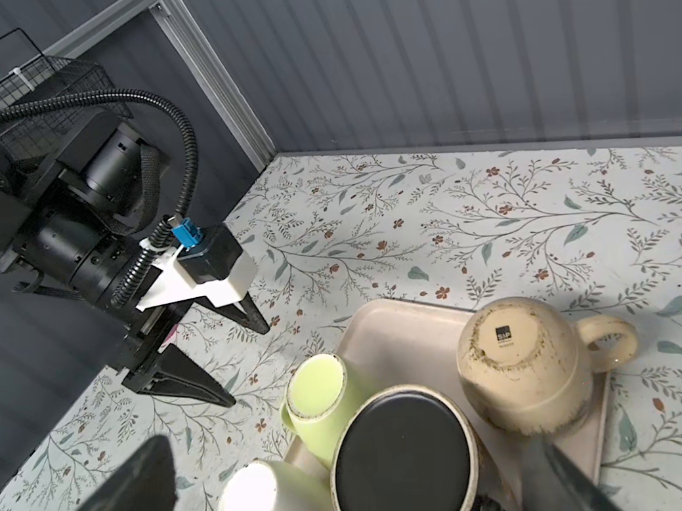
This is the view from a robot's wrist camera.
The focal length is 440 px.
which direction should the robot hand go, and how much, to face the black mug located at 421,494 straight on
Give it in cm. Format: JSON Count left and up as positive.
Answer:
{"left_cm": -4, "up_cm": -17}
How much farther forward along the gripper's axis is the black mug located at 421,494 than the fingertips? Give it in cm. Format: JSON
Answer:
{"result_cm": 10}
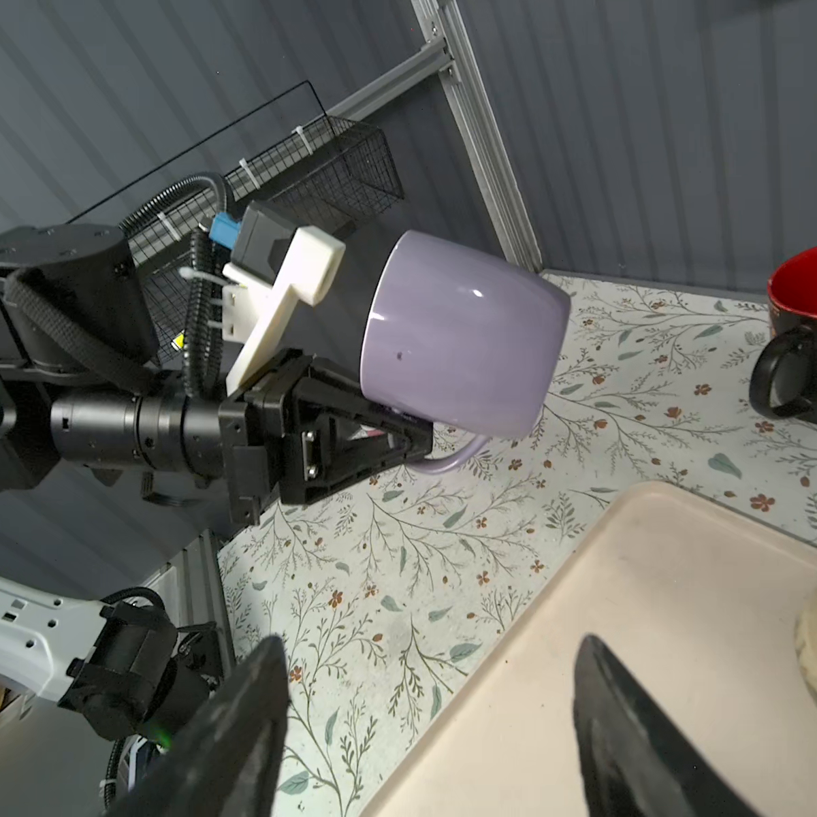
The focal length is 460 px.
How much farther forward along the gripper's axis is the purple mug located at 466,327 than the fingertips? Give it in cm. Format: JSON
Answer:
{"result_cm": 13}
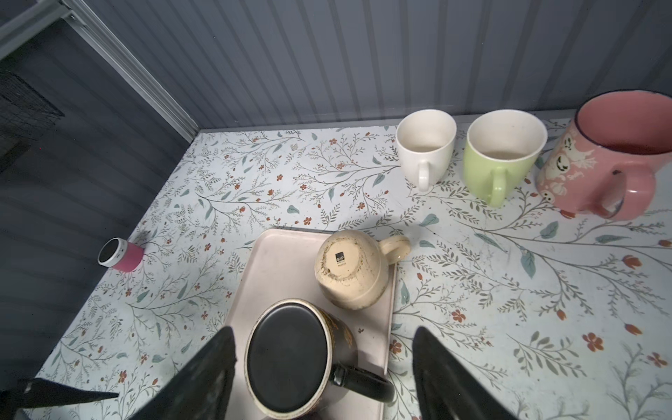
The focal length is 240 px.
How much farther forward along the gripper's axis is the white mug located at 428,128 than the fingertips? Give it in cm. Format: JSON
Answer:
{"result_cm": 32}
